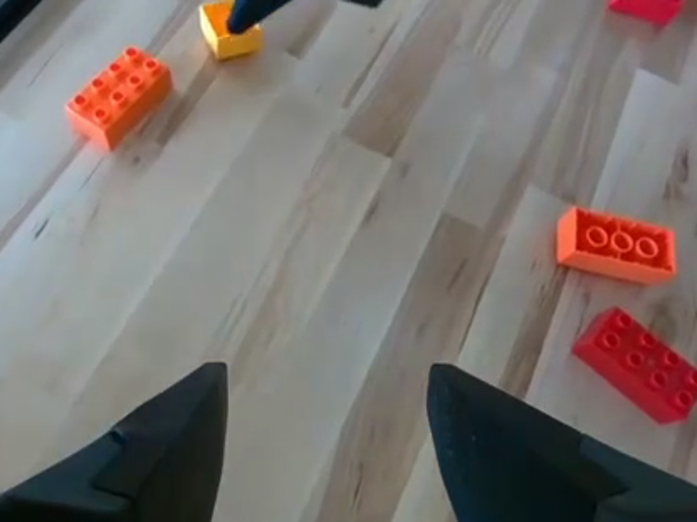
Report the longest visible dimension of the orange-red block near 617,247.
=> 69 millimetres
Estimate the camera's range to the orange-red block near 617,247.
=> 327 millimetres
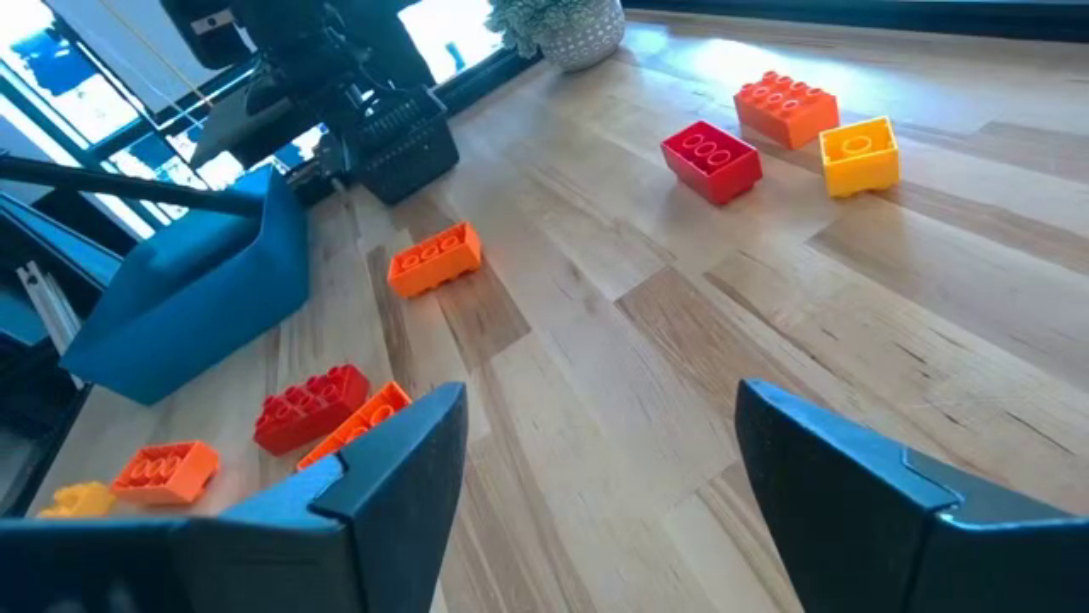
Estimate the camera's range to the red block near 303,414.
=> 313 millimetres
